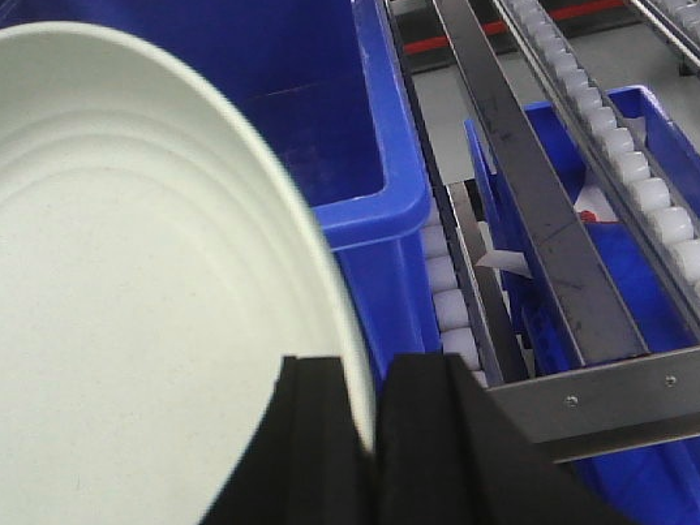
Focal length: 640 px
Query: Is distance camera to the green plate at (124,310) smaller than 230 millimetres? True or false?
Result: true
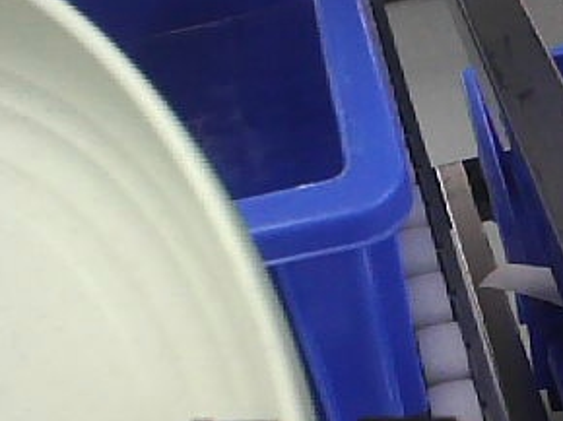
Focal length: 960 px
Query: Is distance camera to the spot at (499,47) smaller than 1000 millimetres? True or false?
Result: true
